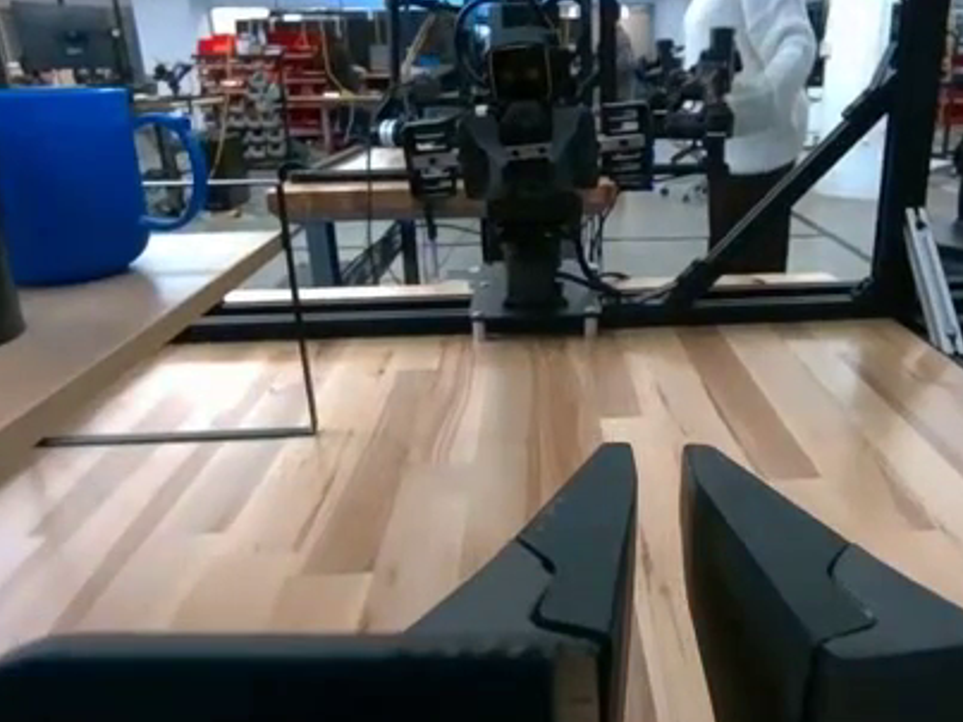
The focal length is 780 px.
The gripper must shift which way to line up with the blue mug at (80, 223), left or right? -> left
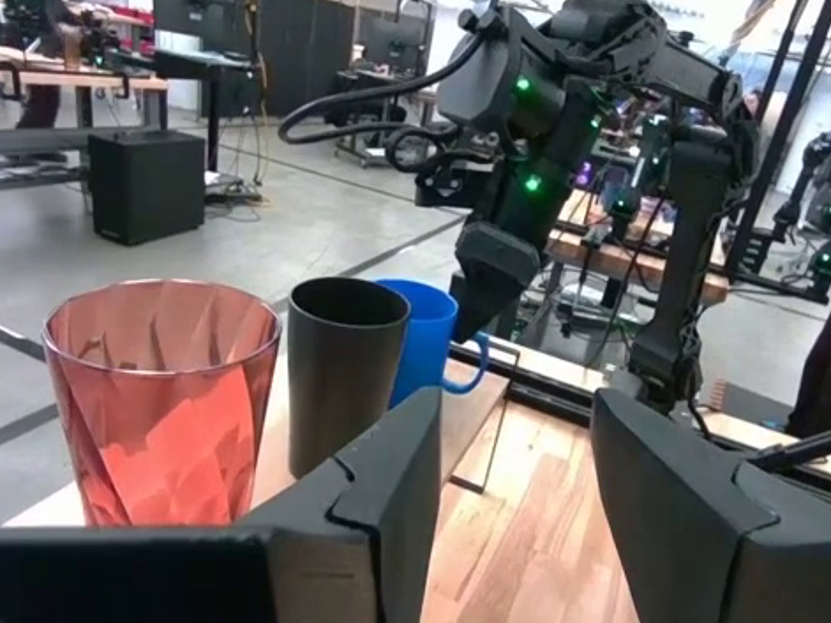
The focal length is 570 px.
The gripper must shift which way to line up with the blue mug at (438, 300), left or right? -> left
